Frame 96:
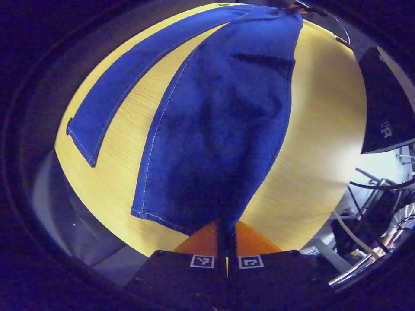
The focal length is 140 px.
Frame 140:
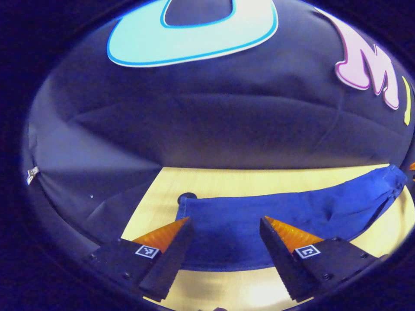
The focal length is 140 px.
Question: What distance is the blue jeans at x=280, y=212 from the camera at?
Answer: 28.9 centimeters.

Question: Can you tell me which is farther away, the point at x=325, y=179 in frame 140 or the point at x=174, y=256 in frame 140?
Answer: The point at x=325, y=179 in frame 140.

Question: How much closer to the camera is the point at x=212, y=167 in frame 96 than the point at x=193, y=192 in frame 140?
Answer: 21.8 centimeters.

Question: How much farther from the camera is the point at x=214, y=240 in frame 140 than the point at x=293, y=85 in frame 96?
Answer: 7.6 centimeters.

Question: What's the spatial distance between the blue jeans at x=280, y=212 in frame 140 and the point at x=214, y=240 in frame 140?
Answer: 18.5 centimeters.

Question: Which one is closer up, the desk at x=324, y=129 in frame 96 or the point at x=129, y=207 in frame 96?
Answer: The desk at x=324, y=129 in frame 96.

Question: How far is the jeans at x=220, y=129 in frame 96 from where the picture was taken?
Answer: 17.6 centimeters.

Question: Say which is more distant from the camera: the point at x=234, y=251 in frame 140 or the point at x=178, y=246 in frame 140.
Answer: The point at x=234, y=251 in frame 140.

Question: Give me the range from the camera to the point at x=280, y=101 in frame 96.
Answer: 16.0 centimeters.

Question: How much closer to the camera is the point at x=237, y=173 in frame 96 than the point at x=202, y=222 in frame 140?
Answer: 12.4 centimeters.

